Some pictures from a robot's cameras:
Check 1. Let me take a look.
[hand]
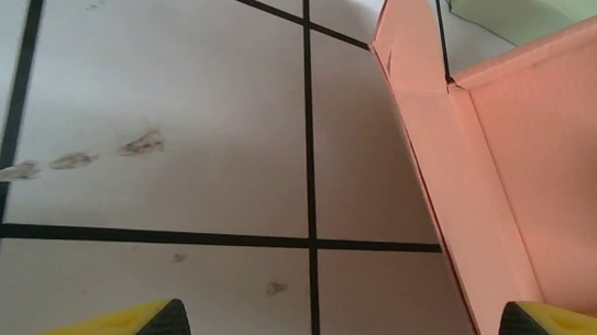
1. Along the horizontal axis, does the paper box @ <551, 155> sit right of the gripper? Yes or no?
yes
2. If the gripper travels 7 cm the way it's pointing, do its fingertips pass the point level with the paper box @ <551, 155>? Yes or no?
no
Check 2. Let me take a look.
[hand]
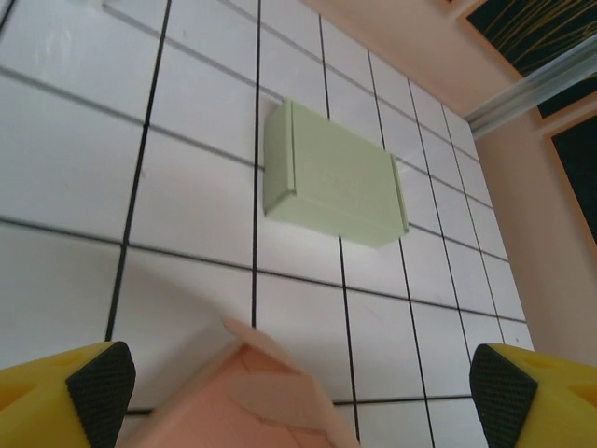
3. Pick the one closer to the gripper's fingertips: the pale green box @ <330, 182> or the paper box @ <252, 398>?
the paper box
